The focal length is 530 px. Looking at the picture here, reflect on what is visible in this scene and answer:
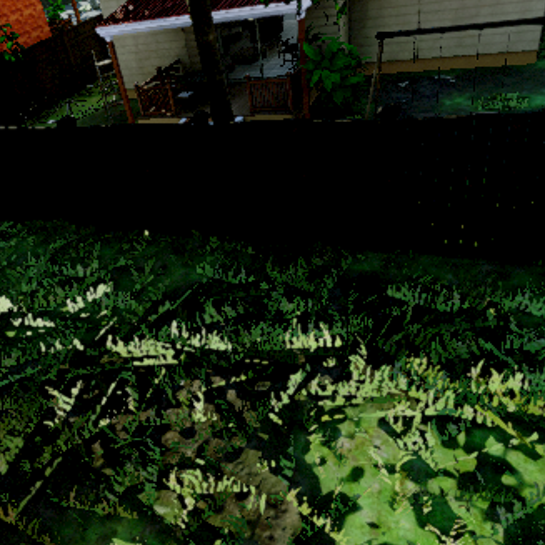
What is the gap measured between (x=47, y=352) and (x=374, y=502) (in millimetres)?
5536

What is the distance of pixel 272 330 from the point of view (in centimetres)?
810

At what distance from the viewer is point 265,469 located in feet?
20.7

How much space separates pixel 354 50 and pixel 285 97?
7.98 feet

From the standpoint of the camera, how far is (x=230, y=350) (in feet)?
26.3

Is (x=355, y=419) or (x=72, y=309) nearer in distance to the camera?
(x=355, y=419)

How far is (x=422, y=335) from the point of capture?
309 inches

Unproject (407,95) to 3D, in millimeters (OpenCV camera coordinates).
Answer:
(3546, -4832, 15617)

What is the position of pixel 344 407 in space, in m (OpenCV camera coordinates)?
(0.86, 1.73, 7.01)

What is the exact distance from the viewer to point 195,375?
7.66m

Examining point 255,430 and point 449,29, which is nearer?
point 255,430

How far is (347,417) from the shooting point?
6.87 meters

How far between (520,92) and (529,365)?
962cm

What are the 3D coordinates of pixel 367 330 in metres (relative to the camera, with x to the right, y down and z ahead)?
(1.32, 0.87, 8.18)

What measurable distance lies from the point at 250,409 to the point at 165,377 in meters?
1.41

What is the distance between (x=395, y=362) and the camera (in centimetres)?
729

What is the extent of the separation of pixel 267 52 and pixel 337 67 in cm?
807

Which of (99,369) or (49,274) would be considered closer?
(99,369)

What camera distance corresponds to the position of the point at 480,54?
53.9 feet

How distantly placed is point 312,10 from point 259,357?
1196 centimetres

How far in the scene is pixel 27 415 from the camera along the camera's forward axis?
7.20m

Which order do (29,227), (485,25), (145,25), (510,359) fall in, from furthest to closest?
(145,25)
(29,227)
(485,25)
(510,359)

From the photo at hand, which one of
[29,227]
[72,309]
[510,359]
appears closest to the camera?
[510,359]
